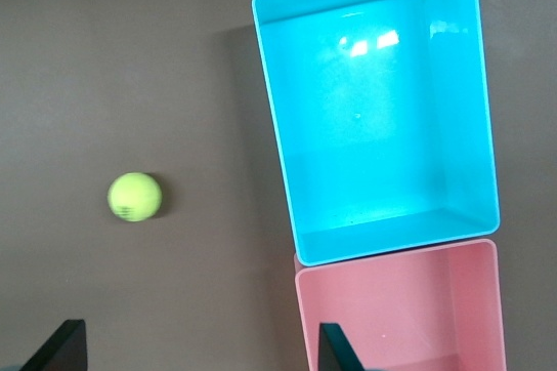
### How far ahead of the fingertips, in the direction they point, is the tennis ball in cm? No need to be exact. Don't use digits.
Thirty-seven centimetres

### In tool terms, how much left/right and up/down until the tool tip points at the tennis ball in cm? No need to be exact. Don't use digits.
Left by twelve centimetres and up by one centimetre

